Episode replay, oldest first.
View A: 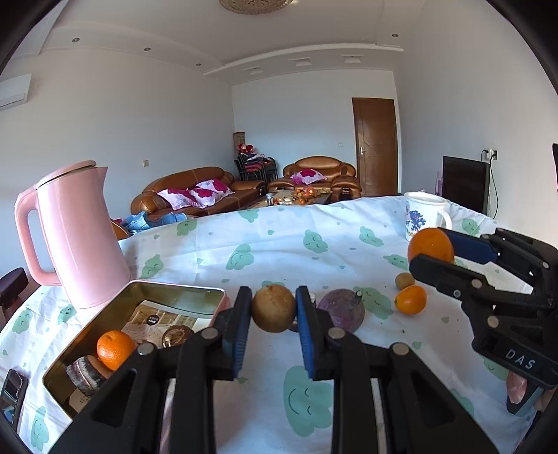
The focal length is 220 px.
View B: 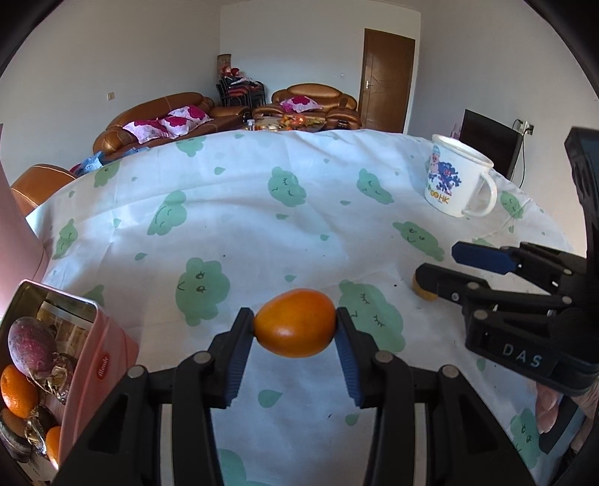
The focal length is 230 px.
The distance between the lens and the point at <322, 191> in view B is 0.3 m.
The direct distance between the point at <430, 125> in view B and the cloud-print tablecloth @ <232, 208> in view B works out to 3.6 m.
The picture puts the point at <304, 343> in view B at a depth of 0.1 m.
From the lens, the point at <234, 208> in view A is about 2.7 m away.
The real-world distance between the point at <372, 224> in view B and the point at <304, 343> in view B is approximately 0.2 m.
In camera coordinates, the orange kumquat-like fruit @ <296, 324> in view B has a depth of 0.1 m.
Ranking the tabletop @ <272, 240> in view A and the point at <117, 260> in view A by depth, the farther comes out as the tabletop @ <272, 240> in view A.
